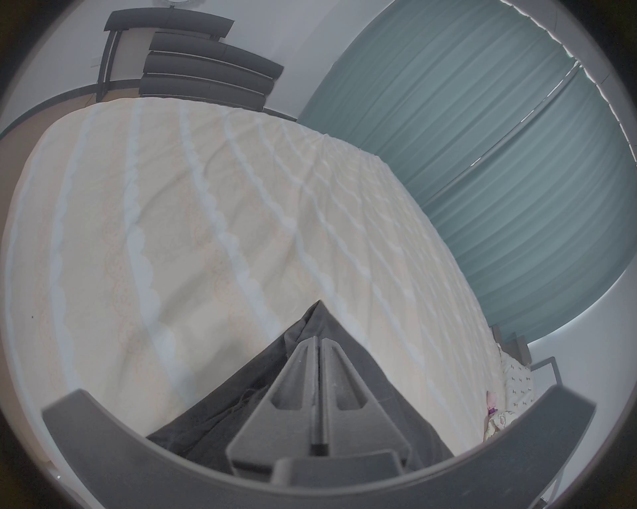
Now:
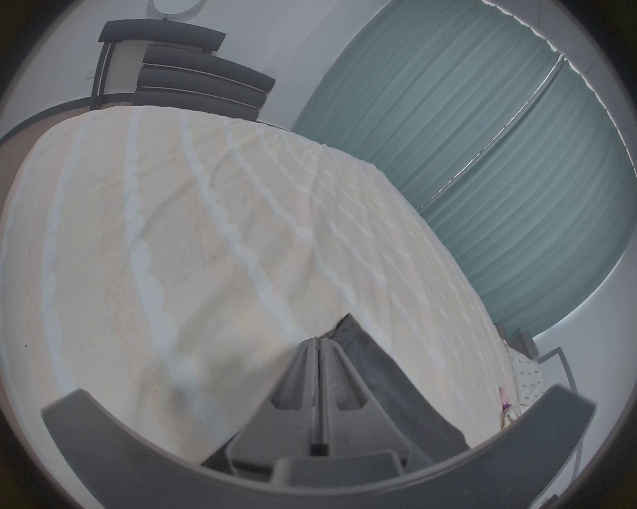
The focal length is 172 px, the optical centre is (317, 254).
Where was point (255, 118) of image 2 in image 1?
[261, 106]
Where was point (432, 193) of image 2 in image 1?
[437, 189]
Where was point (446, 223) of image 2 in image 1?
[448, 222]
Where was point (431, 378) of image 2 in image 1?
[407, 374]
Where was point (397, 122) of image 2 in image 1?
[407, 115]
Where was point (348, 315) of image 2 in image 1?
[319, 302]
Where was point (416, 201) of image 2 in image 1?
[420, 197]
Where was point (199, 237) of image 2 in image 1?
[187, 224]
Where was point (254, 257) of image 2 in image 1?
[237, 244]
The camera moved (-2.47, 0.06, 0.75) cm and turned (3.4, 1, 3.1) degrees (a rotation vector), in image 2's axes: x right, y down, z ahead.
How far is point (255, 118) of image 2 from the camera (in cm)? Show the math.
Same point in image 1: (261, 106)
Lens distortion: too large to triangulate
Depth ~ 149.6 cm
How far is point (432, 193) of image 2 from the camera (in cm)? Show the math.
Same point in image 1: (437, 189)
Lens distortion: too large to triangulate
Depth ~ 118.3 cm
